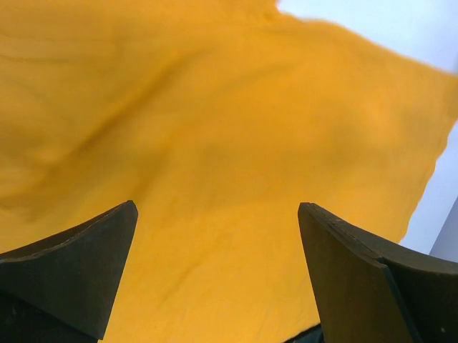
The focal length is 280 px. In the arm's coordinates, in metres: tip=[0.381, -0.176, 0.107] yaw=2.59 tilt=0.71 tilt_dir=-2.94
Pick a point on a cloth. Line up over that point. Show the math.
Cloth: at (220, 113)
Where the gripper would land: (164, 162)
Error right in the image: about 0.049 m
Error up in the image: about 0.031 m
Image right, in the arm's axes = (cos(yaw), sin(yaw)) = (cos(2.59), sin(2.59)) = (-0.852, 0.524)
Image up, in the arm's axes = (-sin(yaw), cos(yaw)) = (-0.524, -0.852)
Move = error right * image right + error up * image up = 0.049 * (-0.852, 0.524) + 0.031 * (-0.524, -0.852) = (-0.058, -0.001) m
Goal = tip + move = (0.381, -0.176) + (-0.058, -0.001) = (0.323, -0.177) m
Distance to move = sqrt((-0.058)^2 + (-0.001)^2) = 0.058 m
Lined up before the move (within 0.02 m)? 0.058 >= 0.02, so no
